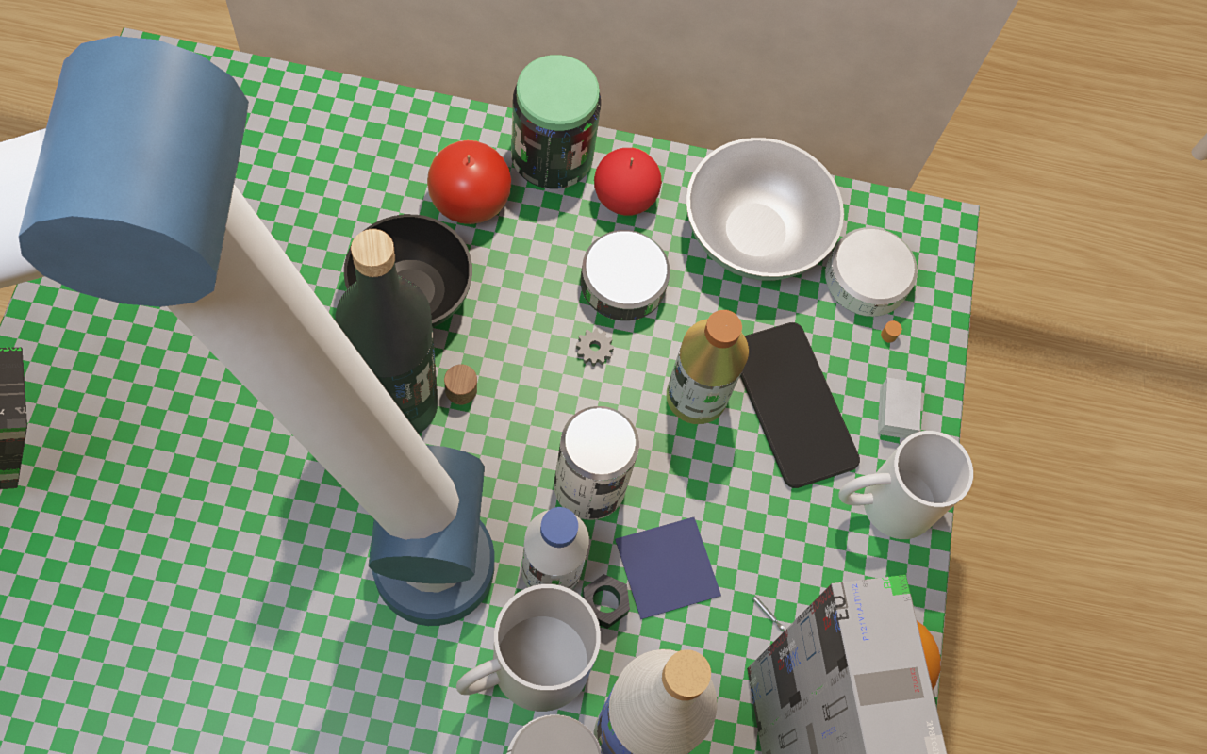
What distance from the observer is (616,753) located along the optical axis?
1026mm

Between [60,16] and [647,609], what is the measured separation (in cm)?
158.5

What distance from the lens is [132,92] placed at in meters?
0.548

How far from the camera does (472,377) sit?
1.217m

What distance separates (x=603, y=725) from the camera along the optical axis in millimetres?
1030

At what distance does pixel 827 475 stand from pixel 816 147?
25.58 inches

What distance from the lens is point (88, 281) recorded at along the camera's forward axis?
57.7cm

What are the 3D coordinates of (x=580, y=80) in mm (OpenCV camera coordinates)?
(-22, -279, 1243)

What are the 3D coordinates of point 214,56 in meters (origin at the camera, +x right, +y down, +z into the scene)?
(-0.401, -0.331, 1.360)

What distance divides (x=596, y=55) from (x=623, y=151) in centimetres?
40.4

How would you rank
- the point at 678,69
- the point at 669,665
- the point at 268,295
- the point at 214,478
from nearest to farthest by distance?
the point at 268,295 → the point at 669,665 → the point at 214,478 → the point at 678,69

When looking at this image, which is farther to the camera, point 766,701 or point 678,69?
point 678,69

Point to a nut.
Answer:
(614, 588)

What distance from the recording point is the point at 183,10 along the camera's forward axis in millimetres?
2197

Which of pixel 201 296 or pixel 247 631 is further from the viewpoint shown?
pixel 247 631

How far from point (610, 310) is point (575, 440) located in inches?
7.95

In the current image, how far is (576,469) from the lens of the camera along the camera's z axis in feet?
3.583

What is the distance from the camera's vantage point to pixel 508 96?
176.5 cm
